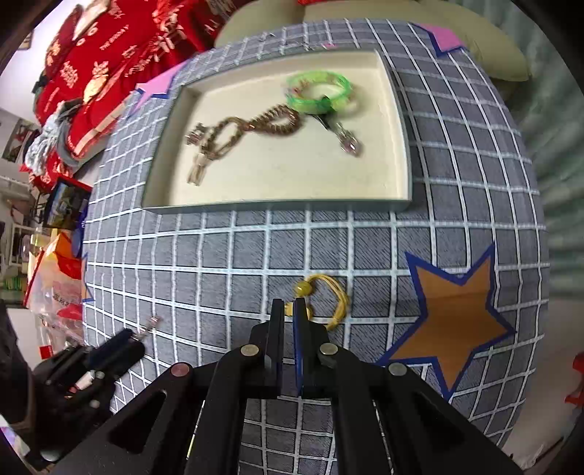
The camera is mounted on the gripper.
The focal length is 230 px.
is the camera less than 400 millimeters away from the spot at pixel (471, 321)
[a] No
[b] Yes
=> [b] Yes
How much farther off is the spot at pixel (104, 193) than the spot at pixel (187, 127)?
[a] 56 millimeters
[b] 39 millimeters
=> [a] 56 millimeters
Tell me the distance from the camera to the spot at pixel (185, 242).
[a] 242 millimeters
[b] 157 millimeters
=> [a] 242 millimeters
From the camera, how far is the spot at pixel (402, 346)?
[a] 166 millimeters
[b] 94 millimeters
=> [a] 166 millimeters
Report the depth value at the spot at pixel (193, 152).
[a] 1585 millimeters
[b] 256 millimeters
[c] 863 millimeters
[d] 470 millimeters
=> [b] 256 millimeters
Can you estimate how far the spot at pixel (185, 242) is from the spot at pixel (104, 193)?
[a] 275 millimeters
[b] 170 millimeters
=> [a] 275 millimeters
